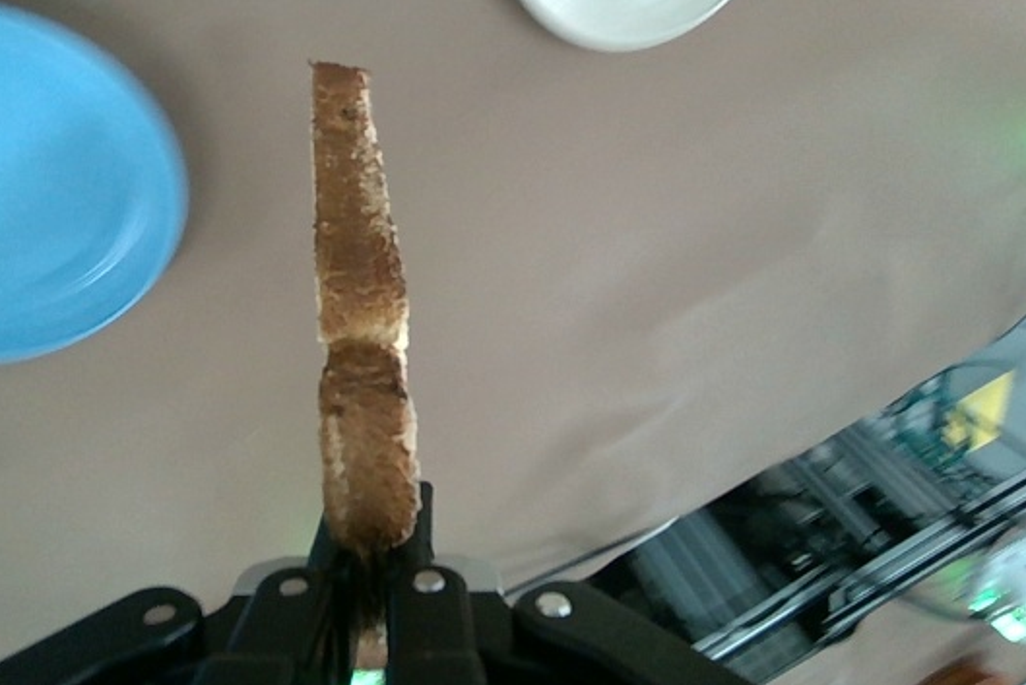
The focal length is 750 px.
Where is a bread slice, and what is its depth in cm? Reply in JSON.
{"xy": [359, 282], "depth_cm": 12.9}
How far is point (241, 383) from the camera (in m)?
0.519
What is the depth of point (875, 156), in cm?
63.0
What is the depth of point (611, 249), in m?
0.578
